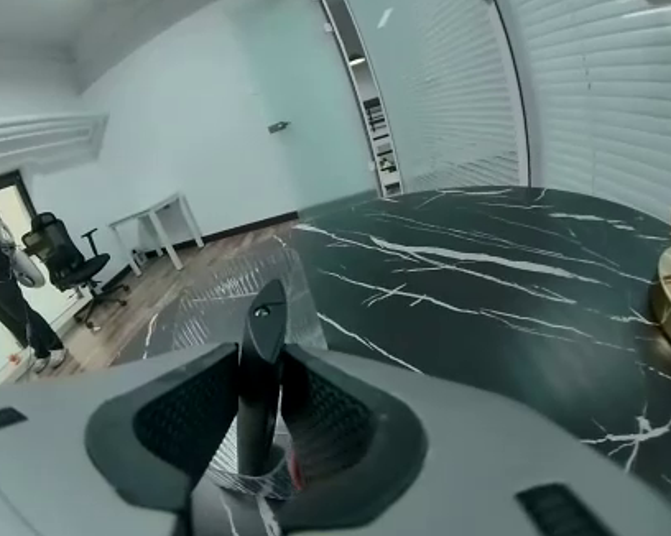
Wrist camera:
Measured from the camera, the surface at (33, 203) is 130.5 centimeters away.
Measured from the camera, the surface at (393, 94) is 112.2 centimeters away.
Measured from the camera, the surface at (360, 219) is 50.1 centimeters away.
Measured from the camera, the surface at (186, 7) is 132.4 centimeters away.
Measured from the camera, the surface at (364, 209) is 53.9 centimeters away.
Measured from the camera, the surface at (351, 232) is 46.4 centimeters away.
